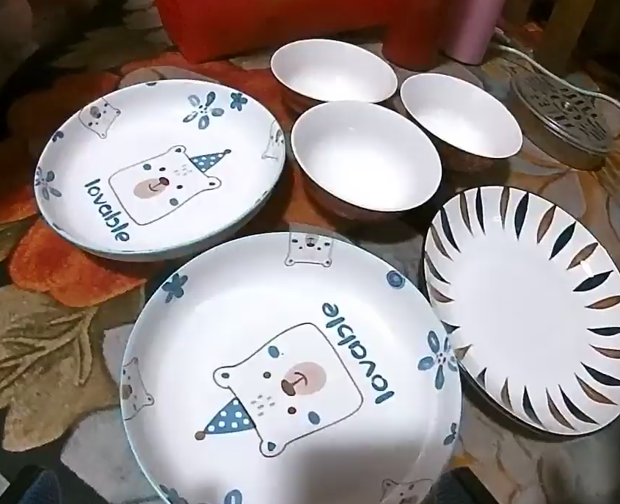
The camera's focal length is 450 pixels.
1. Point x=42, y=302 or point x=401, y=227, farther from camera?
Point x=401, y=227.
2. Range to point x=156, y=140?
14.0 inches.
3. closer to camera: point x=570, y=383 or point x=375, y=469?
Point x=375, y=469.
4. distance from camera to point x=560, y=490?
9.5 inches.
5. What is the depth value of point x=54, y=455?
8.3 inches.
